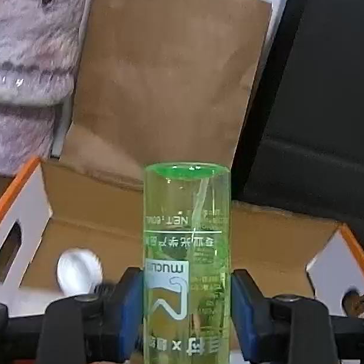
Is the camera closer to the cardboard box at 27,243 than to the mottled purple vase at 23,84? yes
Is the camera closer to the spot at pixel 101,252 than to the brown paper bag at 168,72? yes
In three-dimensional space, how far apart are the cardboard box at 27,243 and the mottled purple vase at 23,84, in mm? 176 millimetres
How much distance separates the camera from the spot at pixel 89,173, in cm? 42.4 centimetres
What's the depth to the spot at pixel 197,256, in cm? 14.2 centimetres
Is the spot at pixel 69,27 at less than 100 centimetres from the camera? yes
